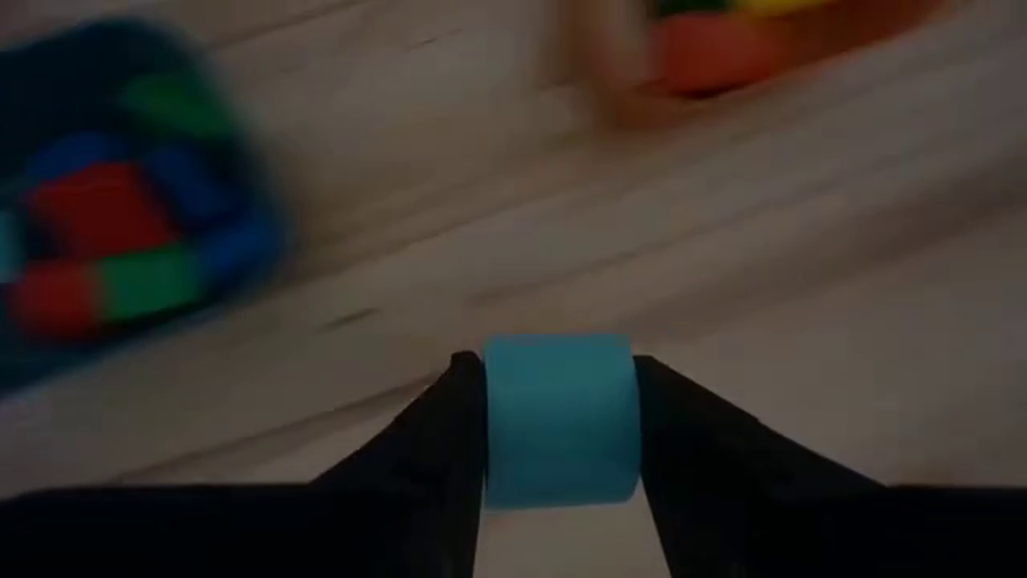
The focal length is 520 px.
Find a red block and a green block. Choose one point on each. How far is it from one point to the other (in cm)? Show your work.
Red block: pixel (98, 207), depth ≈ 19.1 cm
Green block: pixel (148, 280), depth ≈ 20.5 cm
Gap across the image ≈ 2.8 cm
Depth gap = 20.5 − 19.1 = 1.4 cm
Distance = √(gap across the image² + depth gap²) = √(2.8² + 1.4²) = 3.1 cm
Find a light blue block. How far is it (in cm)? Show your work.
Location: (565, 424)
Edges: (561, 335), (563, 504)
Size in the image = √((563 − 561)² + (504 − 335)²) = 169 px
True size ≈ 3.1 cm
Distance from the camera = focal length × true size / size in the image = 520 × 3.1 / 169 = 9.5 cm
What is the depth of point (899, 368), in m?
0.274
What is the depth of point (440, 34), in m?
0.247
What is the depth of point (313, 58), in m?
0.240
